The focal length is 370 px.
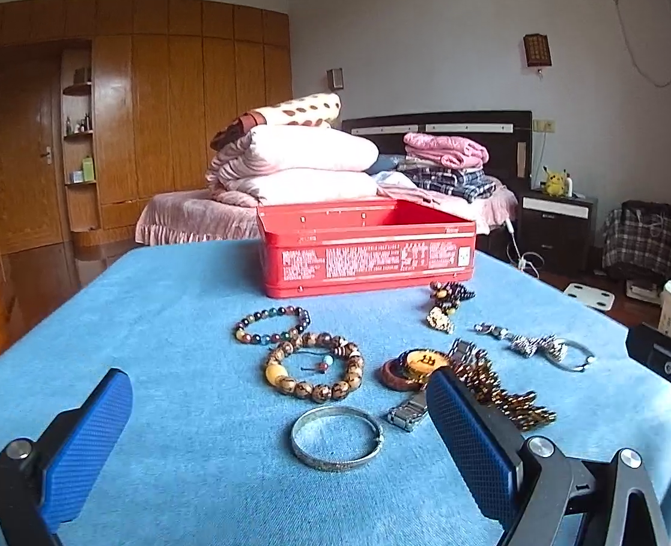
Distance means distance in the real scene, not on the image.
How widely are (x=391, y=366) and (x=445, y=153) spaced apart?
1896 millimetres

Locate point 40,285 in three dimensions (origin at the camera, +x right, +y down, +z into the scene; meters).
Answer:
(-1.944, 0.096, 1.882)

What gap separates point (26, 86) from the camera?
93.44 inches

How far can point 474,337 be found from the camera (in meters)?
0.287

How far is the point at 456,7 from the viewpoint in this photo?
7.672 ft

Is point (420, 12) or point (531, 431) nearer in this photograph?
point (531, 431)

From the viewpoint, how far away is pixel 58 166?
2870 mm

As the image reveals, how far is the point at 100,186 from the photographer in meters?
2.846

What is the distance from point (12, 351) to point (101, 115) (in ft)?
11.216

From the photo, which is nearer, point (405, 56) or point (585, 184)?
point (585, 184)

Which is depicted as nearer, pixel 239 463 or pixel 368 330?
pixel 239 463

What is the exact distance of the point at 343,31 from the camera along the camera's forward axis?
3250 millimetres

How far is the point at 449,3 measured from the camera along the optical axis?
7.749 ft

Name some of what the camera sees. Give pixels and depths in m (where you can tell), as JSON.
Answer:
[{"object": "blue-covered table", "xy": [172, 312], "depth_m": 0.336}, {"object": "silver bangle", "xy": [337, 439]}, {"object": "brown wooden bead bracelet", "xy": [314, 364]}, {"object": "dark bead bracelet", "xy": [272, 325]}]

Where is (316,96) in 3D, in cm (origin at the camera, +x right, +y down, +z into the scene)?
(-6.6, -78.5, 151.8)

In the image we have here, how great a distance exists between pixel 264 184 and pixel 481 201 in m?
1.264

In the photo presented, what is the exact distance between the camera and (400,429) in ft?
0.623

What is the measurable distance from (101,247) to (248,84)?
2.349 meters
